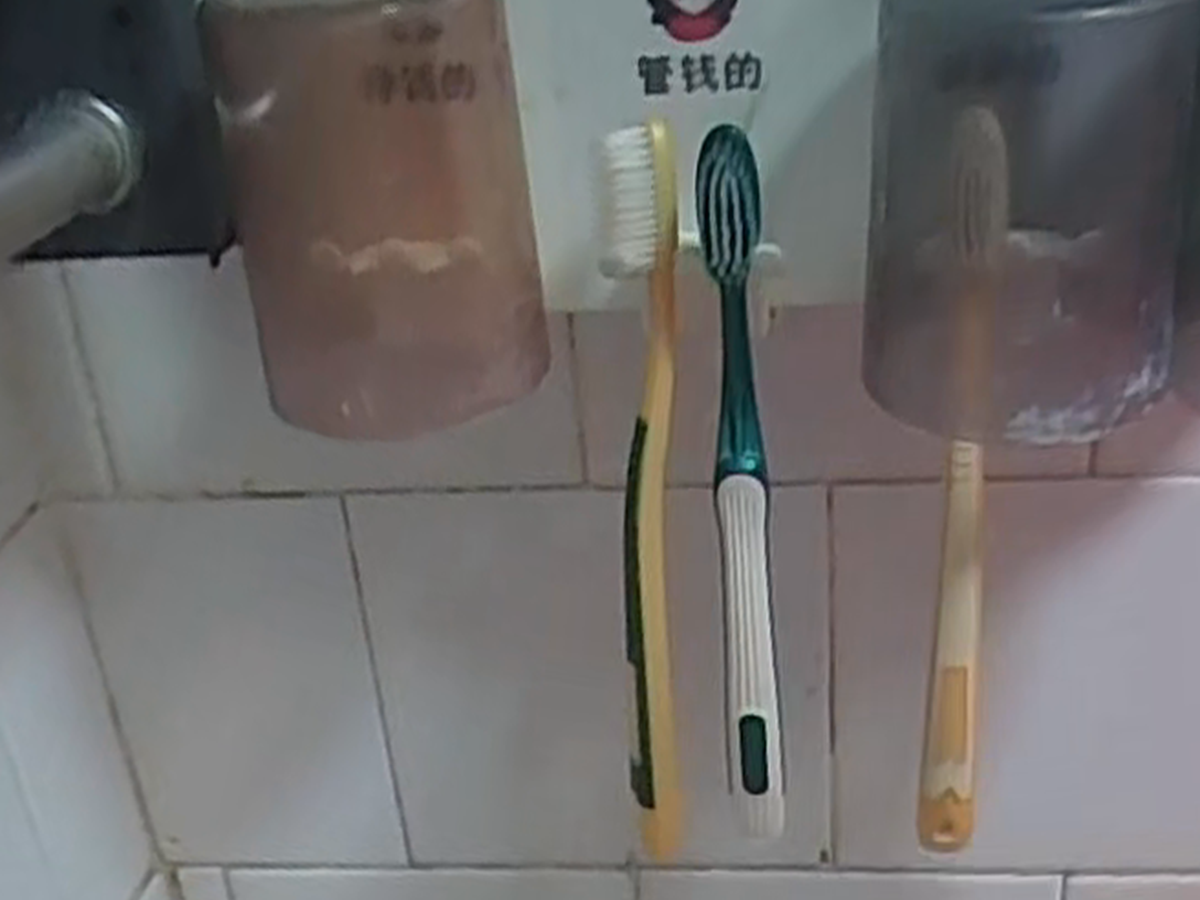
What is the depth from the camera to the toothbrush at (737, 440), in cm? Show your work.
Edge pixels: (724, 125), (755, 835)
Actual span parallel to the image plane: about 16.0 cm
Span in pixels = sqrt((755 - 724)^2 + (835 - 125)^2) = 711 px
Focal length: about 1360 px
Depth = focal length * actual span / span in pixels = 1360 * 16.0 / 711 = 30.6 cm
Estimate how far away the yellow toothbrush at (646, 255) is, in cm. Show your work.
Edge pixels: (646, 123), (646, 849)
Actual span parallel to the image plane: about 16.6 cm
Span in pixels = 849 - 123 = 726 px
Depth = focal length * actual span / span in pixels = 1360 * 16.6 / 726 = 31.1 cm
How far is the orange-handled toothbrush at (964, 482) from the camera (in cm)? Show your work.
Edge pixels: (983, 106), (945, 852)
Actual span parallel to the image plane: about 16.8 cm
Span in pixels = sqrt((983 - 945)^2 + (852 - 106)^2) = 747 px
Depth = focal length * actual span / span in pixels = 1360 * 16.8 / 747 = 30.6 cm
